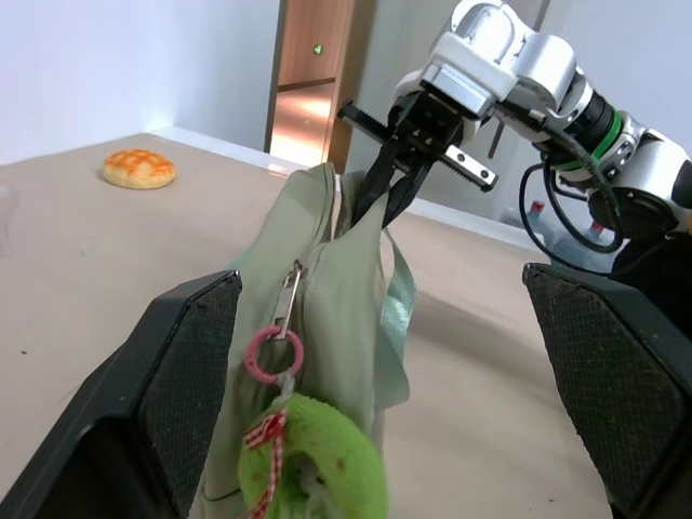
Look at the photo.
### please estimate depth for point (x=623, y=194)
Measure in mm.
About 352 mm

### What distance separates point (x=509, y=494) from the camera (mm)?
About 288 mm

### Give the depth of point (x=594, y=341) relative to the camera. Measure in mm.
About 76 mm

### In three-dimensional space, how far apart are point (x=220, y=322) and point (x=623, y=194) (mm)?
About 375 mm

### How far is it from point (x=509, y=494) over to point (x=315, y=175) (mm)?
About 248 mm

